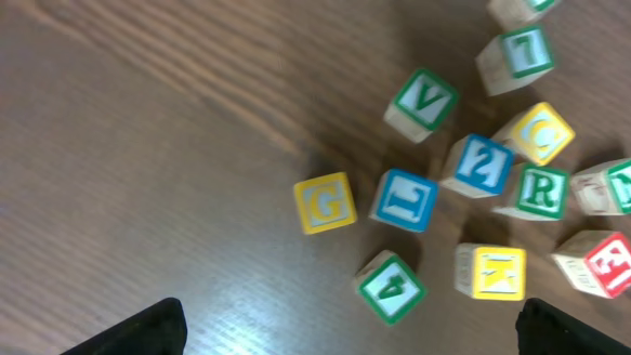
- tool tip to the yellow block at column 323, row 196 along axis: 11 centimetres
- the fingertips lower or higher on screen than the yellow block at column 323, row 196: lower
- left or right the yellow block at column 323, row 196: left
